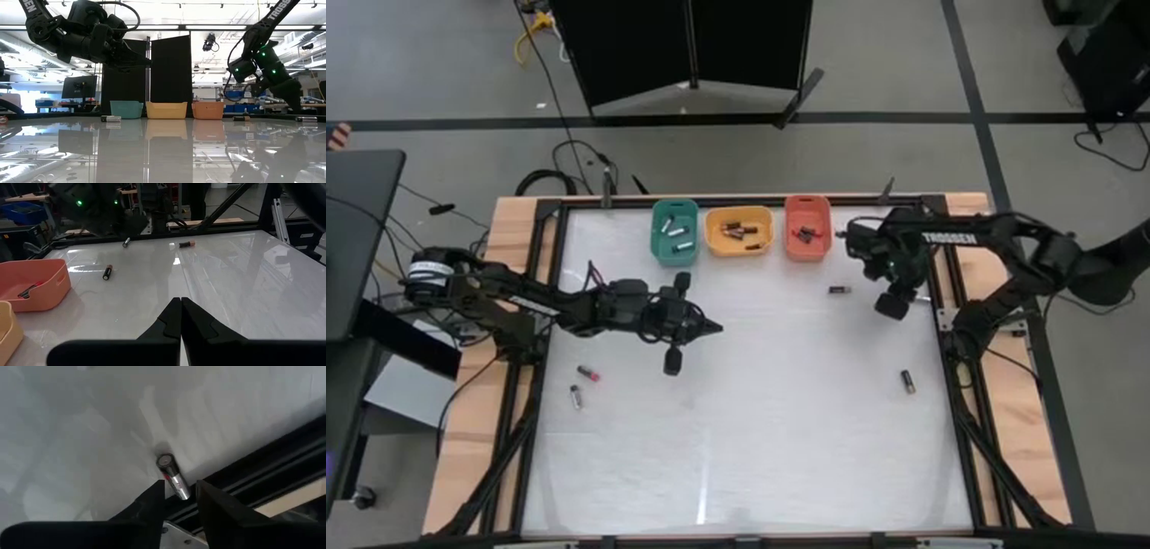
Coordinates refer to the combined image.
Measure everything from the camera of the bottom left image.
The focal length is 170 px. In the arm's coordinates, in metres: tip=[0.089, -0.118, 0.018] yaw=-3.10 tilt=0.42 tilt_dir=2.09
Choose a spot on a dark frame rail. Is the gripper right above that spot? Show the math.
Dark frame rail: pixel (254, 480)
Spot straight below the gripper: (171, 459)
Offset right in the picture ≈ 0.085 m
Offset up in the picture ≈ -0.039 m
Picture right, in the arm's axes = (cos(yaw), sin(yaw)) = (cos(-3.10), sin(-3.10)) = (-0.999, -0.042)
Picture up, in the arm's axes = (-sin(yaw), cos(yaw)) = (0.042, -0.999)
Move = offset right × picture right + offset up × picture up = 0.085 × (-0.999, -0.042) + (-0.039) × (0.042, -0.999) = (-0.087, 0.035) m
Target = tip + move = (0.089, -0.118) + (-0.087, 0.035) = (0.002, -0.083) m
Length of the move = √((-0.087)² + 0.035²) = 0.094 m
Lined up (within 0.02 m)? 0.094 ≥ 0.02, so no
